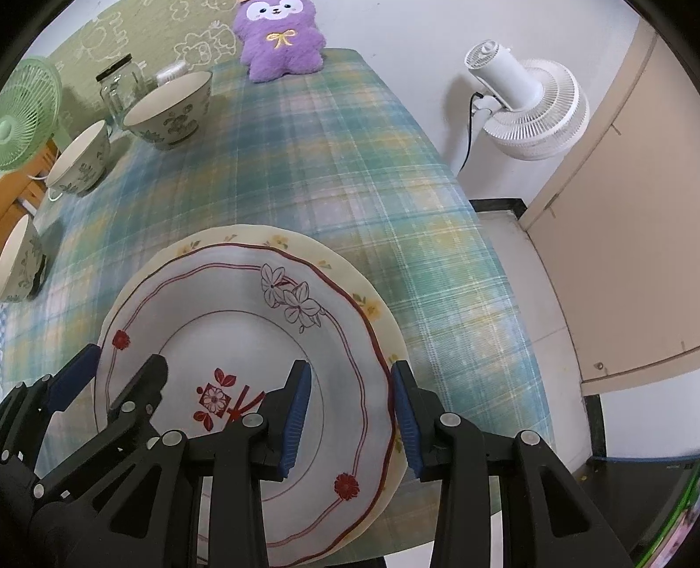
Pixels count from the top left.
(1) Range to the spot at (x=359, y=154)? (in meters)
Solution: It's about 0.244 meters away.
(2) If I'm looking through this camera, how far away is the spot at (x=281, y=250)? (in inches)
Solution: I'd say 5.6 inches.
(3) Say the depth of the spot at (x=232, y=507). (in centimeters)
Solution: 4.2 centimeters from the camera.
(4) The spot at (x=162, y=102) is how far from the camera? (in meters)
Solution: Maybe 0.237 meters.
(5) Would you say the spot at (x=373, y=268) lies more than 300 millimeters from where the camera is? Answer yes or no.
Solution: No
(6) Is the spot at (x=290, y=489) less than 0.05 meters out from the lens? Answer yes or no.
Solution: No
